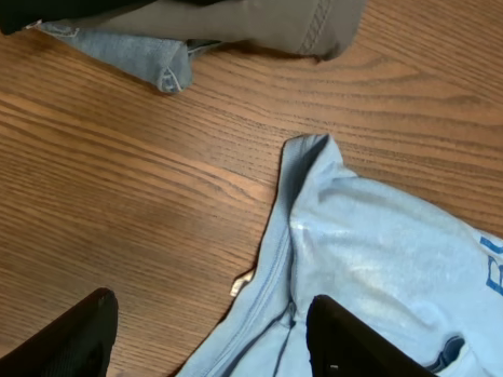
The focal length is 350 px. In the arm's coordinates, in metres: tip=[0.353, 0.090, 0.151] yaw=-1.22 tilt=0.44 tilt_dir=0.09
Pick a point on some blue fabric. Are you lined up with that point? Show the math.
Blue fabric: pixel (150, 57)
Spot straight below the gripper: (187, 222)
Offset right in the image ≈ -0.024 m
Offset up in the image ≈ 0.103 m
Image right, in the arm's axes = (cos(yaw), sin(yaw)) = (cos(-1.22), sin(-1.22)) = (0.344, -0.939)
Image up, in the arm's axes = (-sin(yaw), cos(yaw)) = (0.939, 0.344)
Move = offset right × image right + offset up × image up = -0.024 × (0.344, -0.939) + 0.103 × (0.939, 0.344) = (0.088, 0.058) m
Goal = tip + move = (0.353, 0.090) + (0.088, 0.058) = (0.441, 0.148) m
Distance to move = √(0.088² + 0.058²) = 0.105 m
Lined up (within 0.02 m)? 0.105 ≥ 0.02, so no
